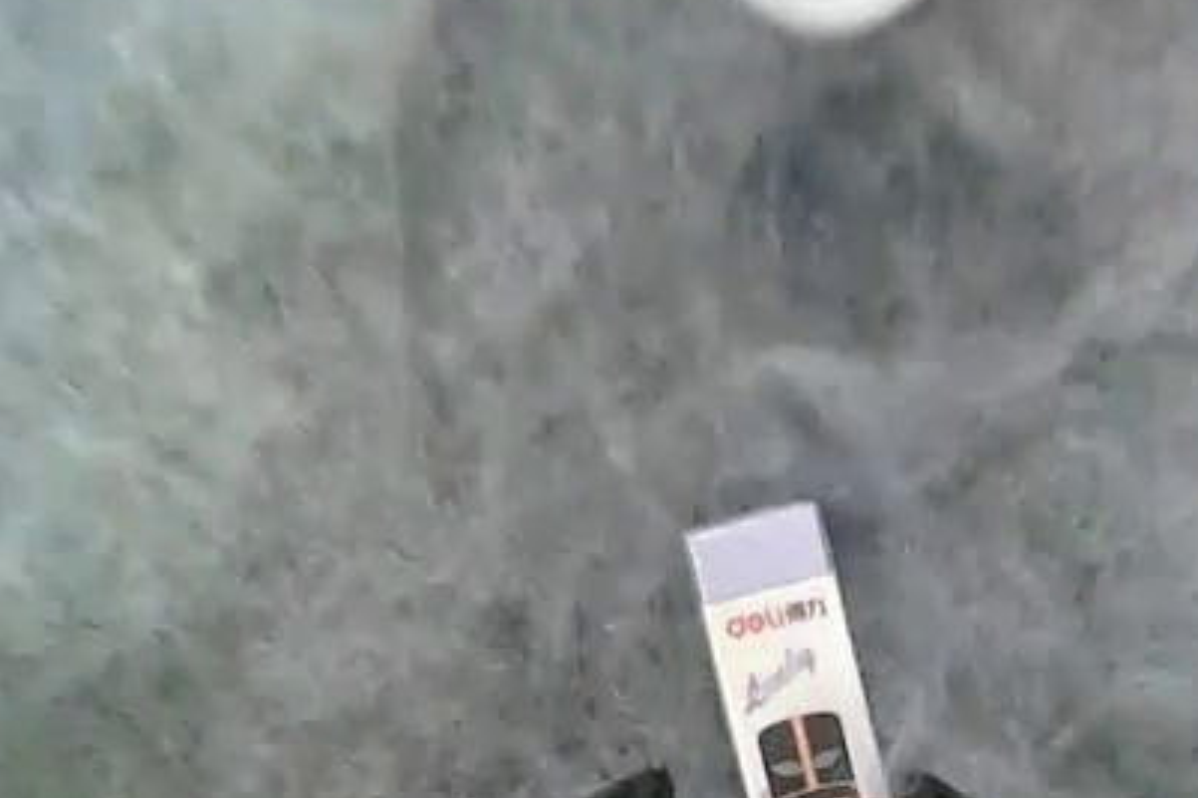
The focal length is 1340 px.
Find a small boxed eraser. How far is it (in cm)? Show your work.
Position in the image: (811, 772)
Endpoints: (744, 782), (877, 750)
Size in the image = sqrt((877 - 744)**2 + (782 - 750)**2) = 137 px
Physical size ~ 1.6 cm
Distance = focal length * physical size / size in the image = 1340 * 1.6 / 137 = 15.6 cm
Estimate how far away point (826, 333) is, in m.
0.164
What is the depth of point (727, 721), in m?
0.168
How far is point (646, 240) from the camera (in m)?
0.163
